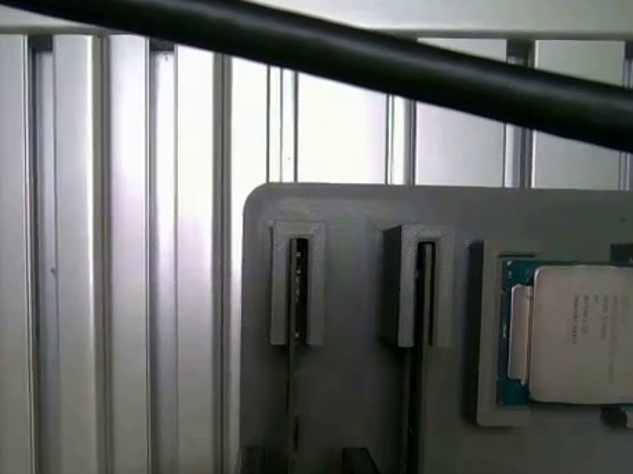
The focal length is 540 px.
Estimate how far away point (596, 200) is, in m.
0.18
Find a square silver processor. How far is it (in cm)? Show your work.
Position in the image: (592, 318)
Edges: (587, 404), (596, 265)
Span in pixels = √((596 - 587)² + (404 - 265)²) = 139 px
Actual span ≈ 4.2 cm
Depth = focal length · actual span / span in pixels = 540 · 4.2 / 139 = 16.3 cm
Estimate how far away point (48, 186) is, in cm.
18.4
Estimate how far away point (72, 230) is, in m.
0.18
